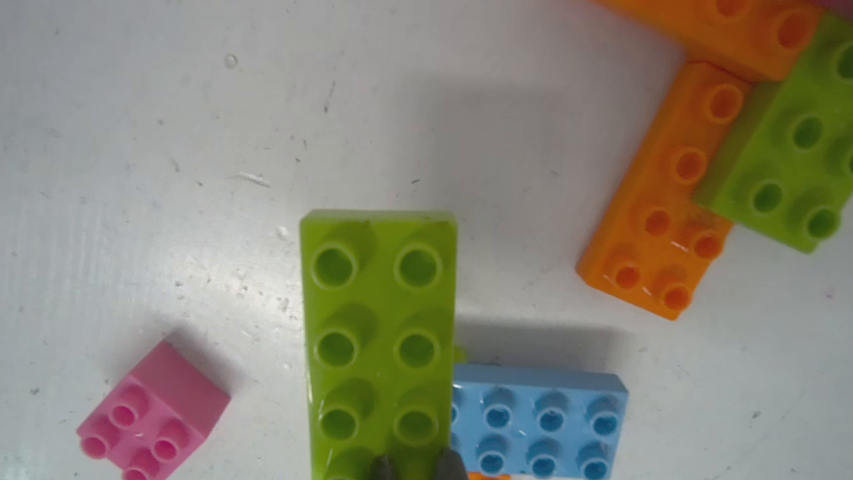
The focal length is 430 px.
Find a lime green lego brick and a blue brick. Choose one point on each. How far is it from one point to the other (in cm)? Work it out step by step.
Lime green lego brick: pixel (378, 352), depth: about 8.4 cm
Blue brick: pixel (537, 429), depth: about 13.3 cm
Offset in the image plane: about 6.2 cm
Depth offset = 13.3 - 8.4 = 4.9 cm
Total distance = sqrt(offset in the image plane^2 + depth offset^2) = sqrt(6.2^2 + 4.9^2) = 7.9 cm
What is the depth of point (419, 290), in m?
0.080
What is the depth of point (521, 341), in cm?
14.5
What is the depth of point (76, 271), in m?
0.140
